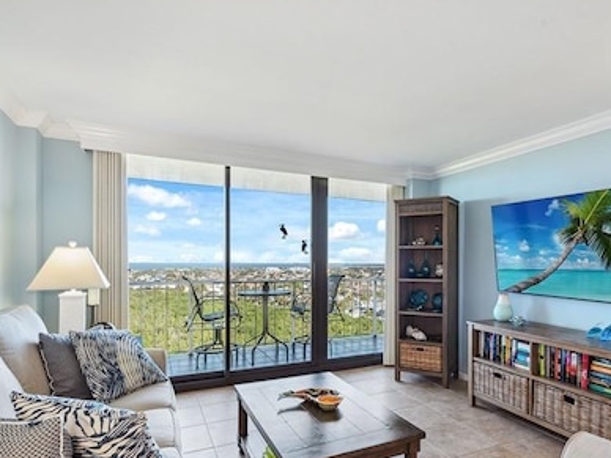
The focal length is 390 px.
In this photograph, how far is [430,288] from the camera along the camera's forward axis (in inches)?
169

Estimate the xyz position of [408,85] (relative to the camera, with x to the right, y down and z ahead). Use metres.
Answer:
(0.67, -0.89, 2.49)

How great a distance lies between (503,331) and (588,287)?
72 cm

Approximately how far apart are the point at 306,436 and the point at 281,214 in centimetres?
297

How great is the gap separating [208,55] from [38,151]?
6.92 ft

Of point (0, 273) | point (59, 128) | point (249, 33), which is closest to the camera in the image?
point (249, 33)

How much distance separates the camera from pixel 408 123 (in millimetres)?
3152

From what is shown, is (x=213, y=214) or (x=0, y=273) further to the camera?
(x=213, y=214)

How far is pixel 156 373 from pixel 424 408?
216 centimetres

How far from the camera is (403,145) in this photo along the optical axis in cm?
373

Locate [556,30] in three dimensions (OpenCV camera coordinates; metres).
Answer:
(1.21, -0.94, 1.80)

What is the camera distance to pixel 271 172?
4.37 metres

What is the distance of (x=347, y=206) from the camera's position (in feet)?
15.4

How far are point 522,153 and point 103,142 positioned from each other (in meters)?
3.71

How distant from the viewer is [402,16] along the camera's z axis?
1819 millimetres

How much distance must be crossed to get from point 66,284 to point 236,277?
1.84 meters

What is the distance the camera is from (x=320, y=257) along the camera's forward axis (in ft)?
14.5

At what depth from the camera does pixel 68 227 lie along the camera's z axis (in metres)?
3.76

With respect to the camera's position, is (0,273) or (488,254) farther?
(488,254)

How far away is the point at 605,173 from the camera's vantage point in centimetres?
269

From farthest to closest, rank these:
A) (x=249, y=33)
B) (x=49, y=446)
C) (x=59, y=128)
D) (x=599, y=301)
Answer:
(x=59, y=128), (x=599, y=301), (x=249, y=33), (x=49, y=446)

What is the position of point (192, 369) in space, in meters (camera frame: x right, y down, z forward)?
(-1.18, 1.55, 4.35)

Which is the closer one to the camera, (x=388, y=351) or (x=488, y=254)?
(x=488, y=254)
